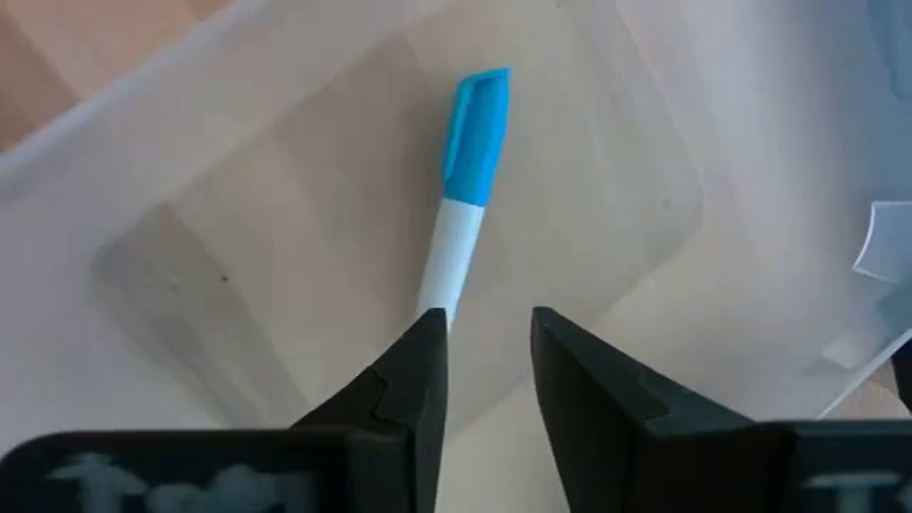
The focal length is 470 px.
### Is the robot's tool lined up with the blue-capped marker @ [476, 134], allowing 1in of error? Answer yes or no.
No.

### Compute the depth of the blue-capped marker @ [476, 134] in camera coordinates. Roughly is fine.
5in.

